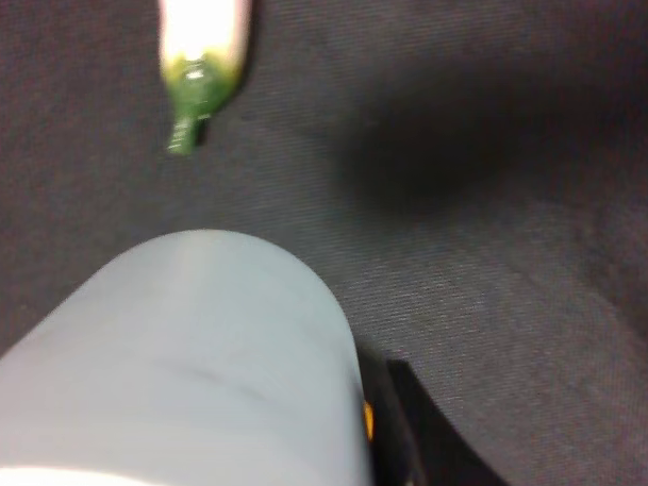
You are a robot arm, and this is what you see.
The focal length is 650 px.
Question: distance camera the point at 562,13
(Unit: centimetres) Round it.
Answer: 27 centimetres

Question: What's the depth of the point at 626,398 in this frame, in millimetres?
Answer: 305 millimetres

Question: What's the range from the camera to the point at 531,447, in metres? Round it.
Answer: 0.31 metres

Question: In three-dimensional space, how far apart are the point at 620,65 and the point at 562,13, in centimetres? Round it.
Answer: 3 centimetres

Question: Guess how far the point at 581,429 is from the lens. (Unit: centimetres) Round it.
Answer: 31 centimetres

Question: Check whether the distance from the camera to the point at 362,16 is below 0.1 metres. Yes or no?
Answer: no

